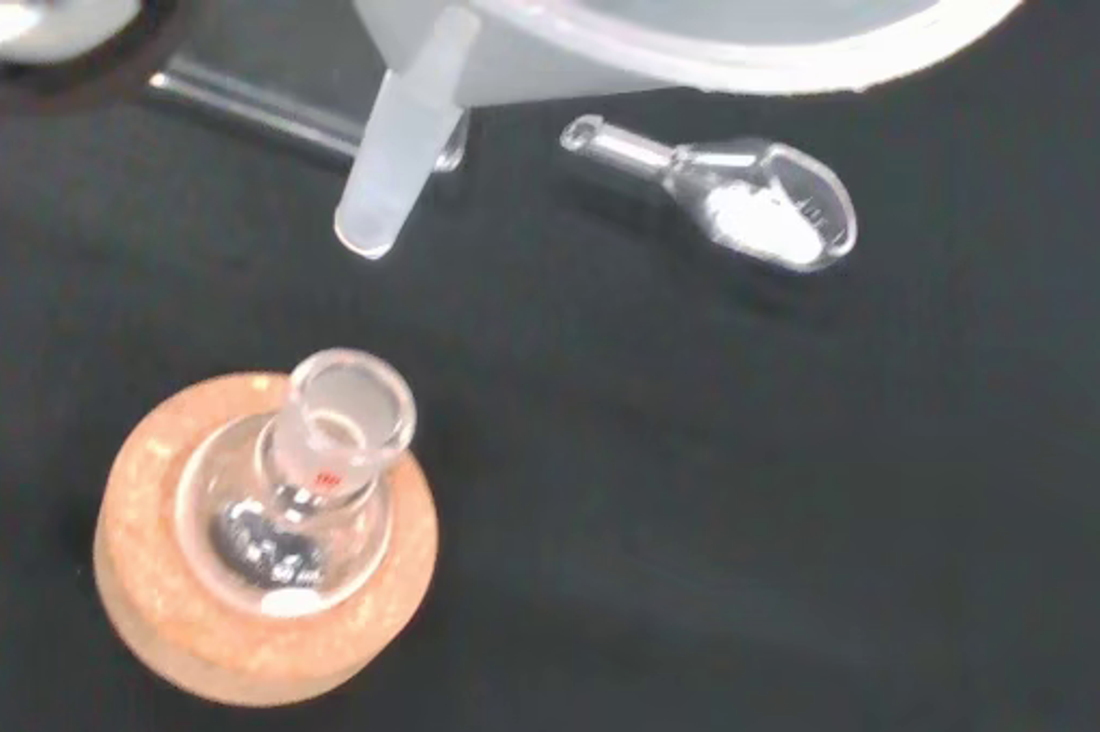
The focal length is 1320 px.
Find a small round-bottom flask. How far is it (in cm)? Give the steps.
Location: (282, 502)
Endpoints: (251, 417), (373, 571)
Size in pixels = √((373 - 251)² + (571 - 417)²) = 196 px
Real size ≈ 4.6 cm
Depth = focal length × real size / size in pixels = 1320 × 4.6 / 196 = 31.0 cm
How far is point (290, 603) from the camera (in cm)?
30.5
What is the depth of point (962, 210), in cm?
50.2
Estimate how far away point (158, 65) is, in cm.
37.9
